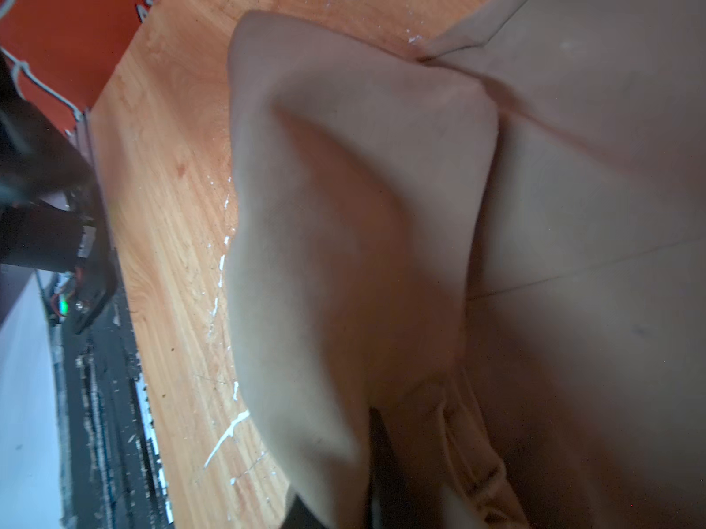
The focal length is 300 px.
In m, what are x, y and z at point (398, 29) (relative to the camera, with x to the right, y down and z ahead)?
(0.029, -0.138, 0.184)

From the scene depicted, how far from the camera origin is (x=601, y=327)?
99 mm

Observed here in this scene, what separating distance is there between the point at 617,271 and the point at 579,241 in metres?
0.014

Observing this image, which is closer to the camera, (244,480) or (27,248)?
(244,480)

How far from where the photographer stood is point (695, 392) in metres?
0.087

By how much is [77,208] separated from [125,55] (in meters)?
0.275

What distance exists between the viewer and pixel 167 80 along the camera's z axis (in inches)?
13.72

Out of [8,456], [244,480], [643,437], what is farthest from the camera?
[8,456]

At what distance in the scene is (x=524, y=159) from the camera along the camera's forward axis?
116 mm

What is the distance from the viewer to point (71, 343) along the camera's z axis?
32.2 centimetres

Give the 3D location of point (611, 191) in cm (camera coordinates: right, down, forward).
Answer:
(9.2, -2.4, 10.5)

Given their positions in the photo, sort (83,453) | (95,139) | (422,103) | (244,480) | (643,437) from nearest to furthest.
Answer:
1. (643,437)
2. (422,103)
3. (244,480)
4. (83,453)
5. (95,139)

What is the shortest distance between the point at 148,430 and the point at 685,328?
0.992ft

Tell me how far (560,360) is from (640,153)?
2.90 inches

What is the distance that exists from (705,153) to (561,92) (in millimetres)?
49

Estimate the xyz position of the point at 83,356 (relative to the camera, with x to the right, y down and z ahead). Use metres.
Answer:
(-0.273, 0.087, 0.302)

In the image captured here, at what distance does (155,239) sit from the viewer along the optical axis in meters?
0.280

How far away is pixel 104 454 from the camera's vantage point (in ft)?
0.806

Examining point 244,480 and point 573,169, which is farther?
point 244,480

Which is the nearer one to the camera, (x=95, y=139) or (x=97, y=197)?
(x=97, y=197)

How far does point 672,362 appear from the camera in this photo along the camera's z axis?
0.297 ft

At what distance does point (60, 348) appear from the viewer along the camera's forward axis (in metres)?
0.334

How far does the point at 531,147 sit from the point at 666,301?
65mm
